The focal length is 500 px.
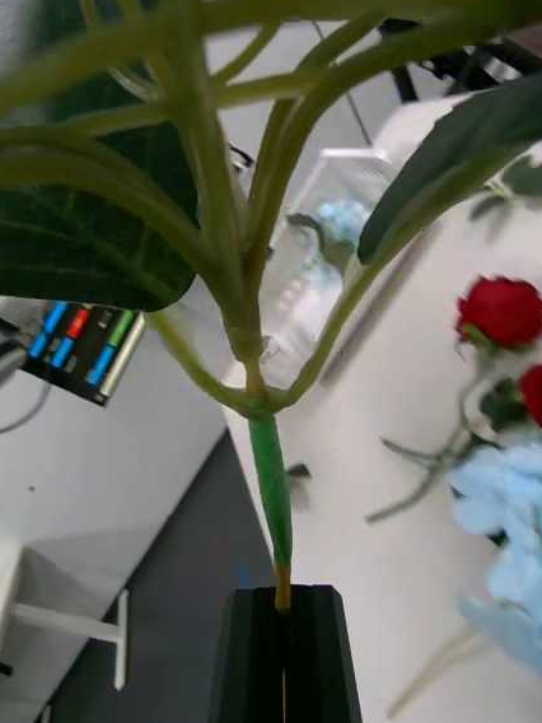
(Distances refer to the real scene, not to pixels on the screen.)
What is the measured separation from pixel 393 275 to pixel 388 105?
1.919 m

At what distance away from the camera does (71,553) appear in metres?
2.793

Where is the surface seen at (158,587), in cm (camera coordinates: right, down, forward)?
(-60.4, 121.4, 269.6)

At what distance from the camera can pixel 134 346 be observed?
6.237 ft

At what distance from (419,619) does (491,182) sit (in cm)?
51.9

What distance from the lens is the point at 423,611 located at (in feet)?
1.508

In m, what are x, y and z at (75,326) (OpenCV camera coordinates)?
(-0.714, -0.128, 1.828)

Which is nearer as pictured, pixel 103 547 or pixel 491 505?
pixel 491 505

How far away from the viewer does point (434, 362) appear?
1.934 feet

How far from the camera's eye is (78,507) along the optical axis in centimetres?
269.0

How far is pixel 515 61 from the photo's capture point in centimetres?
103.1

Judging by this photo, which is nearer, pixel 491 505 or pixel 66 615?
pixel 491 505

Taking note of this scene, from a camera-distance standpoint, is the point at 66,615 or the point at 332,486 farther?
the point at 66,615

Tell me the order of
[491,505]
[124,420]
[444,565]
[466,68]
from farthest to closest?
[124,420] → [466,68] → [444,565] → [491,505]

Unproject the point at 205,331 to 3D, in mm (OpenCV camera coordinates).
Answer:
(-325, -149, 2491)

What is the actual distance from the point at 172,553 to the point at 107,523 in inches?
15.94

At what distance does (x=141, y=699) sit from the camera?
232.2 centimetres

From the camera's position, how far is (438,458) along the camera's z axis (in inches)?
20.61

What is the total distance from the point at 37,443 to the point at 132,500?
625 millimetres

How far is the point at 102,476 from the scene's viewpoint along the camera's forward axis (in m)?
2.660

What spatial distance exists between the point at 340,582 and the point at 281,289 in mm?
558

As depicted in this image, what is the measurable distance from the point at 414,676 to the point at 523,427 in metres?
0.241

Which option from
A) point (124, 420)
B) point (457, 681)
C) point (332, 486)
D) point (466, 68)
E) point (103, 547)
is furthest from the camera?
point (103, 547)
